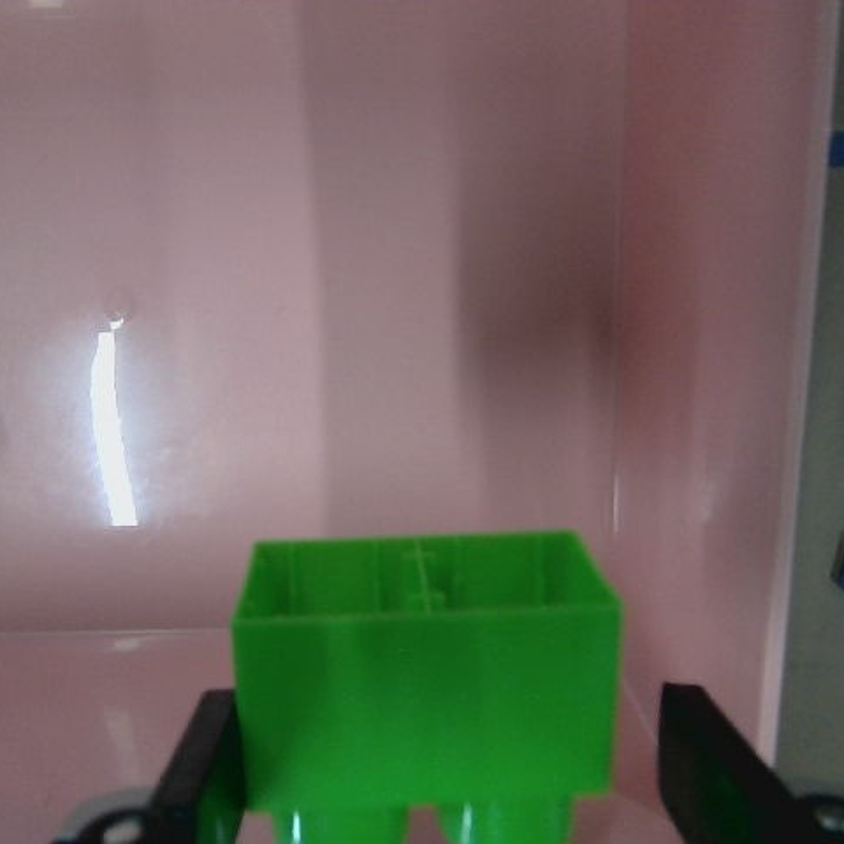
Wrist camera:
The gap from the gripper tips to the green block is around 2.8 cm.
